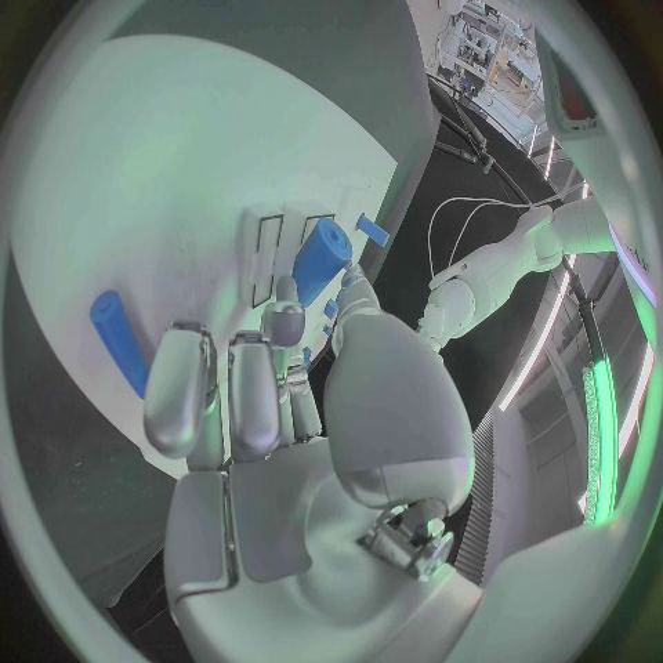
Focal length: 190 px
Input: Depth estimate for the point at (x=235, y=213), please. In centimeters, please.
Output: 8.8 centimetres
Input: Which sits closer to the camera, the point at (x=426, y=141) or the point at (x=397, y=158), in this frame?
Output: The point at (x=397, y=158)
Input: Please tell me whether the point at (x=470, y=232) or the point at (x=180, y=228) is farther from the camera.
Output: The point at (x=470, y=232)
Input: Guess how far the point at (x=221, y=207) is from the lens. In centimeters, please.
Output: 7.9 centimetres
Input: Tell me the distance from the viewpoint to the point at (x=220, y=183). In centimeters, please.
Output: 7.1 centimetres
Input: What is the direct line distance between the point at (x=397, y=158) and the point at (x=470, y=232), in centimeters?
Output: 49.0 centimetres
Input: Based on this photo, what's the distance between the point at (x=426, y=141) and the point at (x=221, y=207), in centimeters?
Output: 51.6 centimetres
